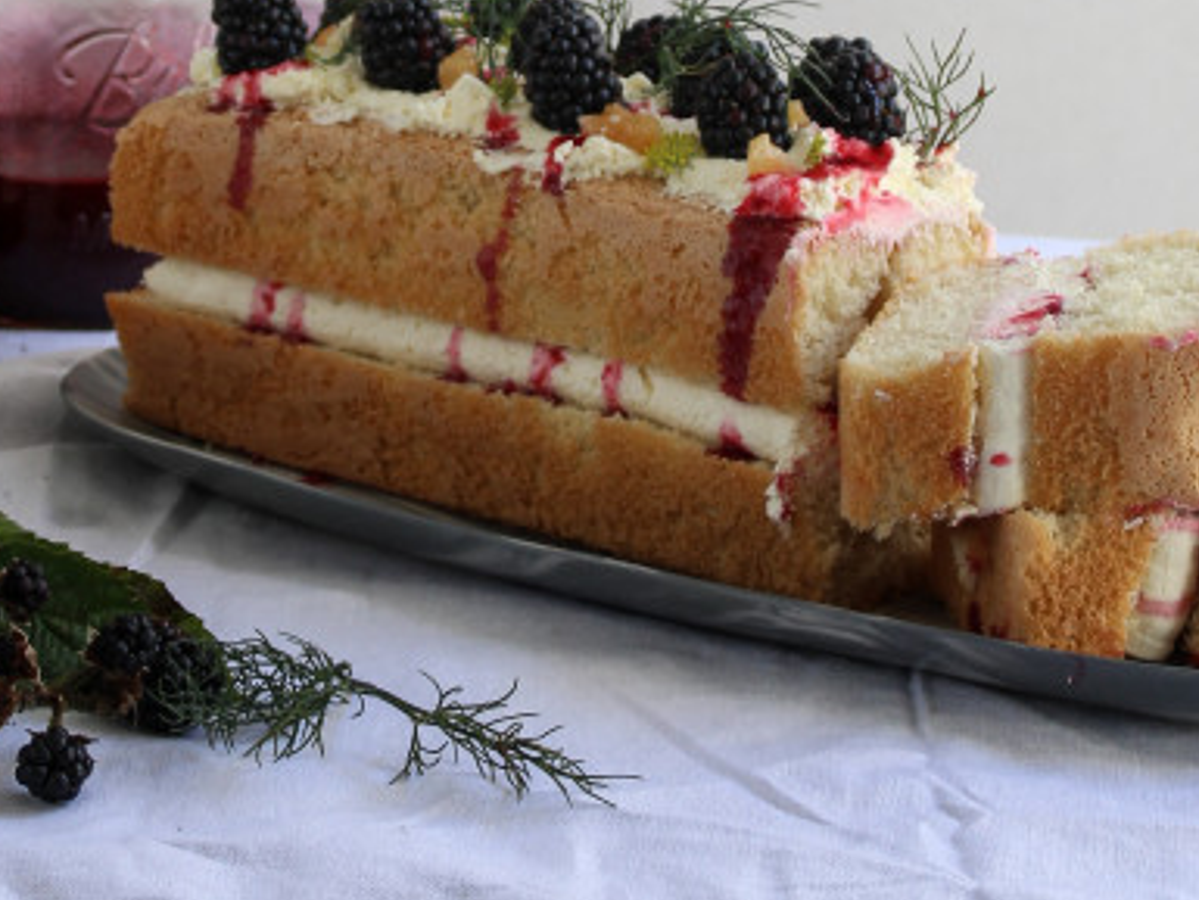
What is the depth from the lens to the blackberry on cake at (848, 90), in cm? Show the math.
Edges: (790, 90), (900, 90)
True size across the line of sight ≈ 2.5 cm
Apparent size = 900 − 790 = 110 px
Focal length ≈ 5130 px
Depth = focal length × true size ÷ apparent size = 5130 × 2.5 ÷ 110 = 116.6 cm
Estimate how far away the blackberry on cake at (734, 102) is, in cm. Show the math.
Edges: (741, 44), (741, 160)
True size across the line of sight ≈ 2.6 cm
Apparent size = 160 − 44 = 116 px
Depth = focal length × true size ÷ apparent size = 5130 × 2.6 ÷ 116 = 115.0 cm
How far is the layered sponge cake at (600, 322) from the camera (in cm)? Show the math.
Edges: (116, 332), (925, 541)
True size across the line of sight ≈ 18.9 cm
Apparent size = √((925 − 116)² + (541 − 332)²) = 836 px
Depth = focal length × true size ÷ apparent size = 5130 × 18.9 ÷ 836 = 116.0 cm
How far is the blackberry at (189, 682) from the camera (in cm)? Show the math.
Edges: (168, 627), (168, 736)
True size across the line of sight ≈ 2.3 cm
Apparent size = 736 − 627 = 109 px
Depth = focal length × true size ÷ apparent size = 5130 × 2.3 ÷ 109 = 108.2 cm
